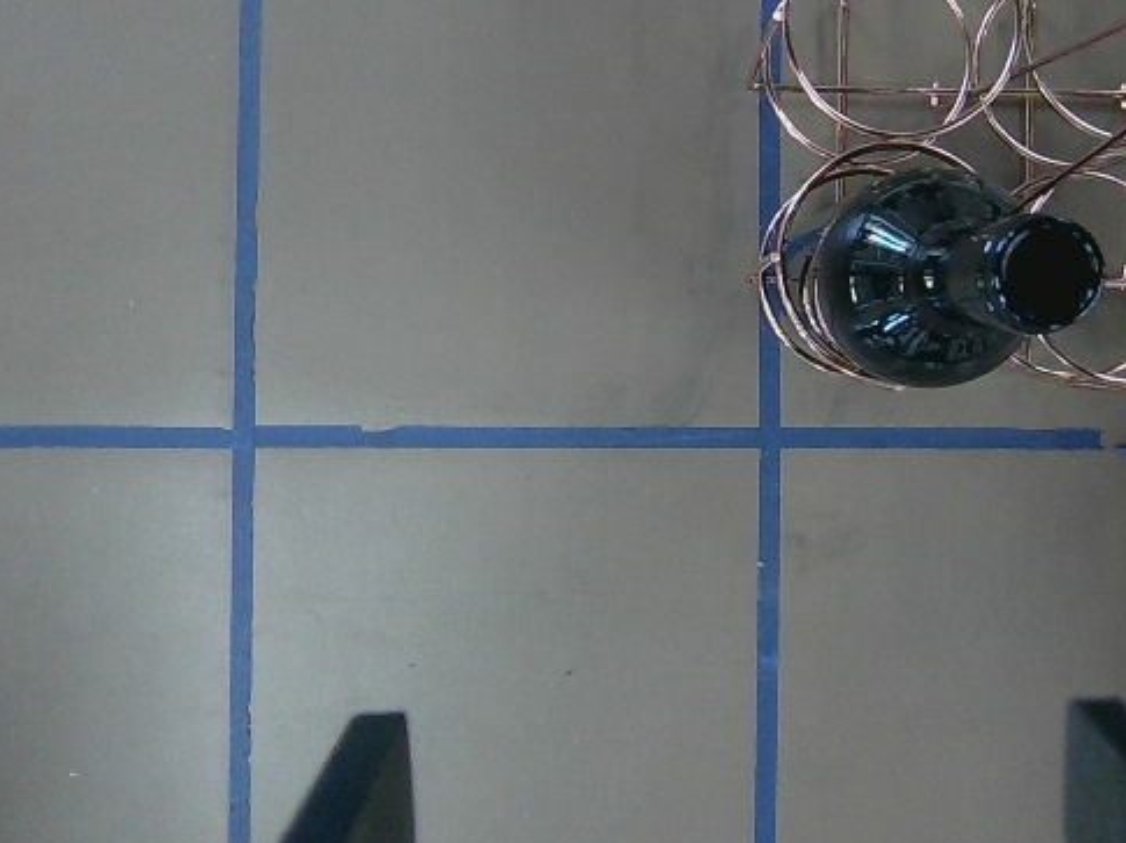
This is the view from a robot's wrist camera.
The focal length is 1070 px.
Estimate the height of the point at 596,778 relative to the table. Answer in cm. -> 0.0 centimeters
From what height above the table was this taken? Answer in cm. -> 49.5 centimeters
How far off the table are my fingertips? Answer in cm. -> 33.5 centimeters
